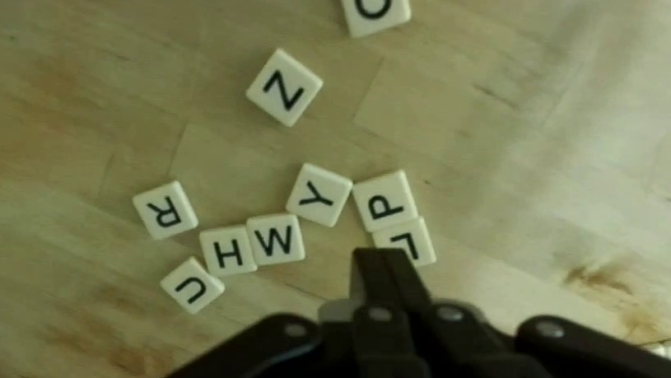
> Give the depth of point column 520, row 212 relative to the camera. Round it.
9 inches
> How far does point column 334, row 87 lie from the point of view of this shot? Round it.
8 inches
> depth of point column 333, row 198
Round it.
8 inches
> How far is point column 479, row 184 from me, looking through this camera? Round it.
9 inches
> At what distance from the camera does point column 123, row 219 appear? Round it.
9 inches
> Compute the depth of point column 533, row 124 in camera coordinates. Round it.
8 inches
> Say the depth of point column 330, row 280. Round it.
9 inches
